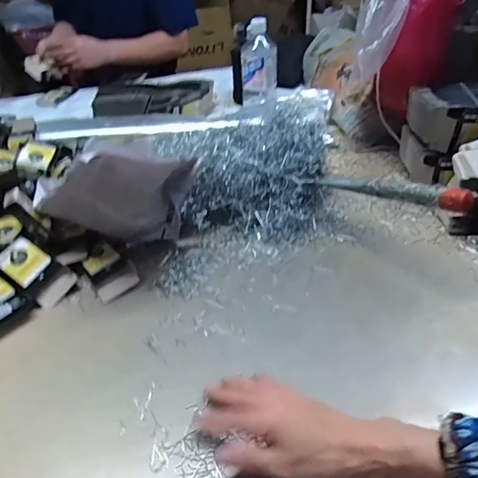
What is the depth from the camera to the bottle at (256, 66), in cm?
92.9
